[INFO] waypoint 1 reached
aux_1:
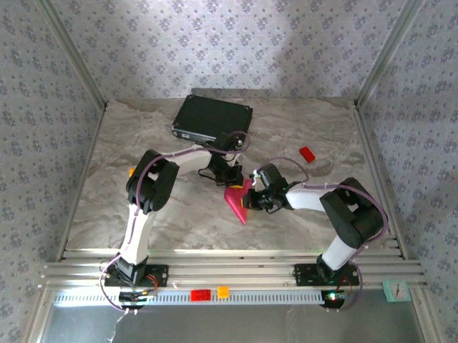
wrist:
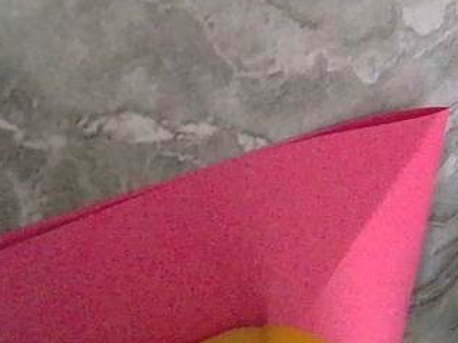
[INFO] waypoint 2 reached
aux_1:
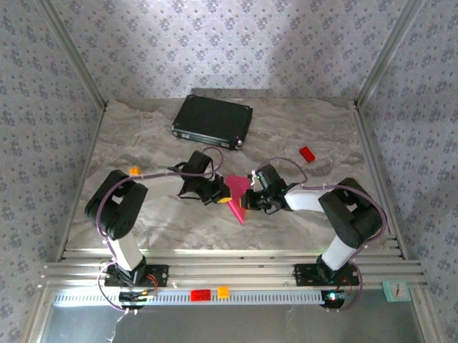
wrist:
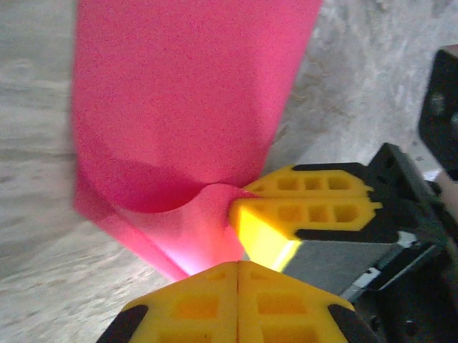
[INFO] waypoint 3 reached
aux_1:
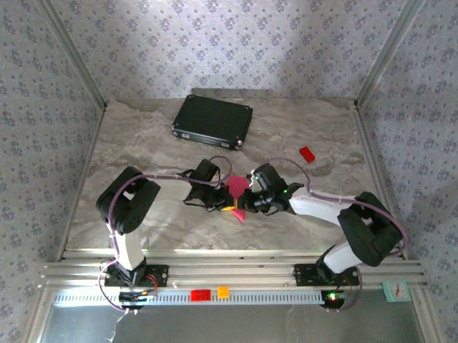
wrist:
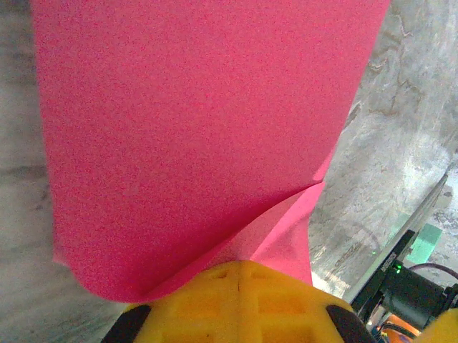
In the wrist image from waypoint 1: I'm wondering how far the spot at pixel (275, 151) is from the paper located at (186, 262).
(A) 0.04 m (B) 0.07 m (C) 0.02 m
(C)
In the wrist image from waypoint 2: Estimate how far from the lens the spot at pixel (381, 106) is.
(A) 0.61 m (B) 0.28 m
(B)
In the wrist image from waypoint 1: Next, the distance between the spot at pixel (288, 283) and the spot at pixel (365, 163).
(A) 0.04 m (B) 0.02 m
(B)
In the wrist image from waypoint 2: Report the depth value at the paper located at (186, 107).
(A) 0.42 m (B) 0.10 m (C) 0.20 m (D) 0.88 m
(B)
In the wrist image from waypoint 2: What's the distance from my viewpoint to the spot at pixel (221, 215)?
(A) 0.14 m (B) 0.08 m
(A)
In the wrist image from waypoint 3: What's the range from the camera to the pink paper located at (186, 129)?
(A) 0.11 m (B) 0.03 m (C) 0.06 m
(C)
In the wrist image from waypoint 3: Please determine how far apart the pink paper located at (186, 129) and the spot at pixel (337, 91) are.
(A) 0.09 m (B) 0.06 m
(B)
